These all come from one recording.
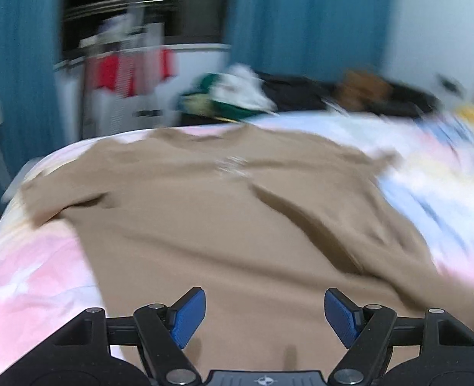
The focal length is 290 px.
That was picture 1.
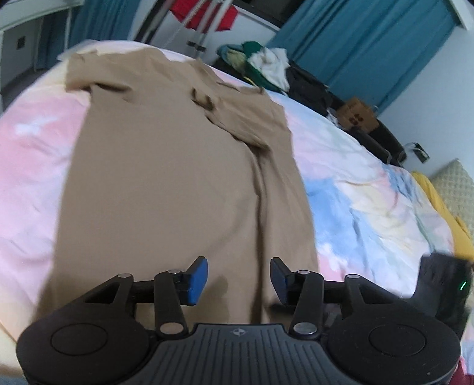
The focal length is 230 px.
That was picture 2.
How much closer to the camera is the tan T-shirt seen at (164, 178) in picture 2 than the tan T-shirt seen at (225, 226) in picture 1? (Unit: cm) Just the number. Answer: 7.9
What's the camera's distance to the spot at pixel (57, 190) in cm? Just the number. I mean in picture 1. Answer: 37.7
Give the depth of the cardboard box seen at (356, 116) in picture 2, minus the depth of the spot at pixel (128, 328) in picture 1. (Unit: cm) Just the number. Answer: 158.8
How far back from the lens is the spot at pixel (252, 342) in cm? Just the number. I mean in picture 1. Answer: 22.2
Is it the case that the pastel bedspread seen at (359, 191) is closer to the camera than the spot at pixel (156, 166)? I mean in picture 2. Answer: Nope
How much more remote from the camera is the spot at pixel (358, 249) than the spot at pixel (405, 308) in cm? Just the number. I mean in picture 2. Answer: 37.0
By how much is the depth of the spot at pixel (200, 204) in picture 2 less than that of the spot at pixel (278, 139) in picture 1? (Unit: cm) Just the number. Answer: 31.3
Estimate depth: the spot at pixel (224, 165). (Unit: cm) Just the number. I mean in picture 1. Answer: 50.9
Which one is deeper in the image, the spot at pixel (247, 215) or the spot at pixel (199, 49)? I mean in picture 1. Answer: spot at pixel (199, 49)
